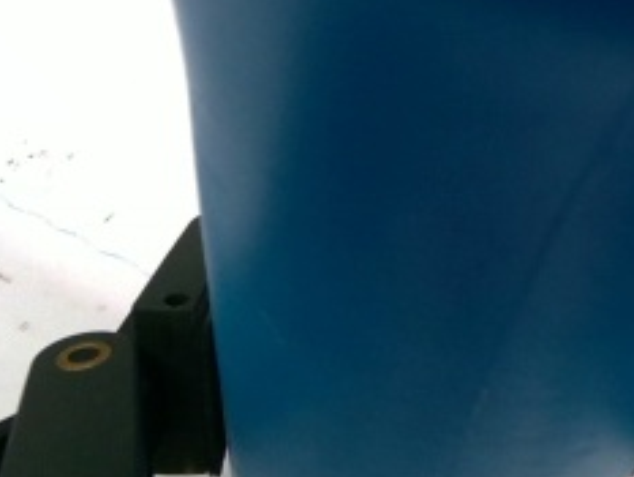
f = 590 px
Need to know the nearer one: the point at <409, 192> or the point at <167, 279>.

The point at <409, 192>

What is the distance between the camera and the point at <485, 437> in mm? A rough figure will do. Say it as you would aloud.

Sixty millimetres

Give me the range from the camera to the point at <140, 12>. [mm] A rough figure will do. Say it as you would aloud.

Three hundred twenty-four millimetres

